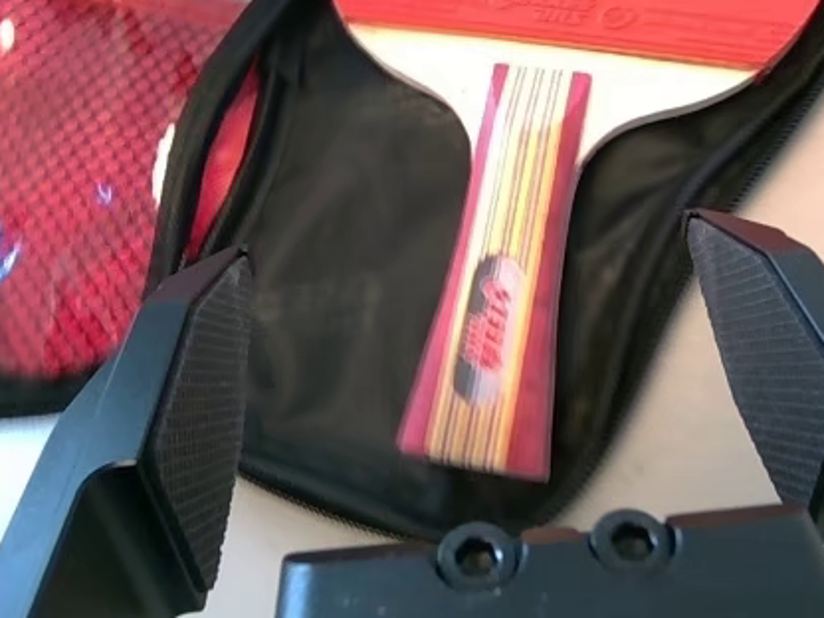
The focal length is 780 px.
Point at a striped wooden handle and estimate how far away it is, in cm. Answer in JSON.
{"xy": [478, 411], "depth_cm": 17.6}
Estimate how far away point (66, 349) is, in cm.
22.1
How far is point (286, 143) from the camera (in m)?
0.222
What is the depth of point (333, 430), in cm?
20.0
